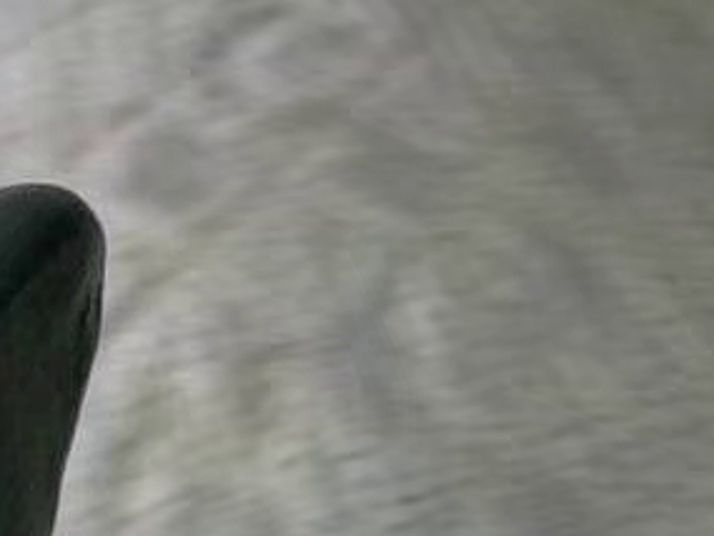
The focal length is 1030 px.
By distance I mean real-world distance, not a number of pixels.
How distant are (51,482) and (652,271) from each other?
1.918ft

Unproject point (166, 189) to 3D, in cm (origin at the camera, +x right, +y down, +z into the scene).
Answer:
(-10.9, -4.6, 58.2)

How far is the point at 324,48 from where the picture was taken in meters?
0.71

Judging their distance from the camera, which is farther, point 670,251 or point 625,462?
point 670,251

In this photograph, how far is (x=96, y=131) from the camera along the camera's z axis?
60.1 centimetres

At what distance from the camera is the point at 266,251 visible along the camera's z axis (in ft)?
1.86

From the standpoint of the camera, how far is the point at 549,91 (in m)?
0.75

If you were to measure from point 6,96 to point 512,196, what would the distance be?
1.052ft

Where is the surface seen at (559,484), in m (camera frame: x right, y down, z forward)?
(0.101, 0.107, 0.510)

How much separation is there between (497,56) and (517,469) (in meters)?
0.37

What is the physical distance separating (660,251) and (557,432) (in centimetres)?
18.0

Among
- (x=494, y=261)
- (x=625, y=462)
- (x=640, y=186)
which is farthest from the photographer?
(x=640, y=186)

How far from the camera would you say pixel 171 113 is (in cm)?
62.8

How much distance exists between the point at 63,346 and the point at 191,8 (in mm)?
653

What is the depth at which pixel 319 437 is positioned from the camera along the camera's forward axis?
493 millimetres

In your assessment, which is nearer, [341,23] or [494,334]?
[494,334]

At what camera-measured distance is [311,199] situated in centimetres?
60.5

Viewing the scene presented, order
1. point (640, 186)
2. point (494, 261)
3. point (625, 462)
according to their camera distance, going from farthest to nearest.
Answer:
point (640, 186), point (494, 261), point (625, 462)

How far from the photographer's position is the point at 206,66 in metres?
0.67

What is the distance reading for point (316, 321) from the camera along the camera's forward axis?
543mm

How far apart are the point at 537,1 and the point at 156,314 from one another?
481 mm

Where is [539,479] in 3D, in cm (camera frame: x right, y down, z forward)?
(9.1, 10.4, 51.0)

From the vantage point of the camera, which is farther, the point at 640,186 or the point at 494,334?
the point at 640,186
